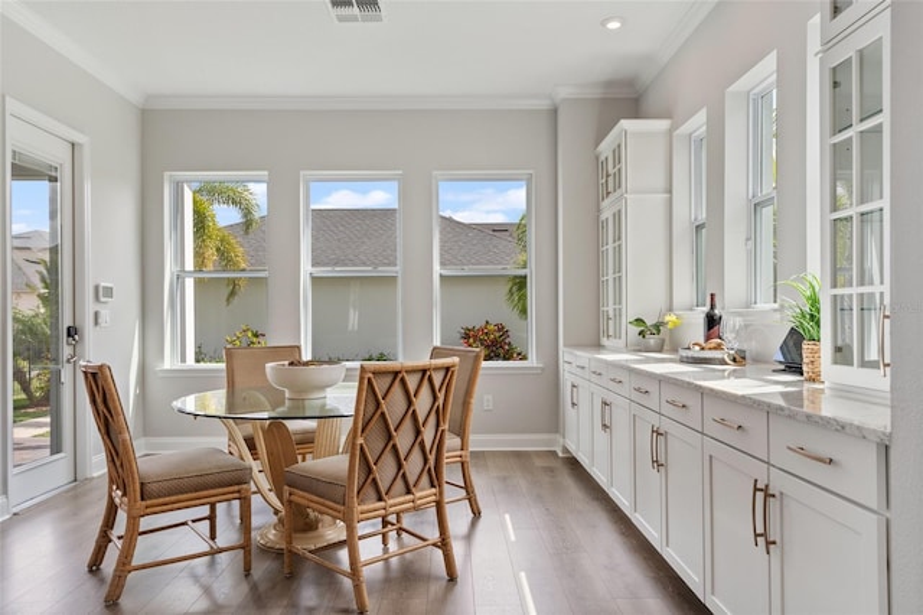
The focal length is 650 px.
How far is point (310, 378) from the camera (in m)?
3.04
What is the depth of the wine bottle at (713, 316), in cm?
339.8
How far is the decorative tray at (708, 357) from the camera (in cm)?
302.0
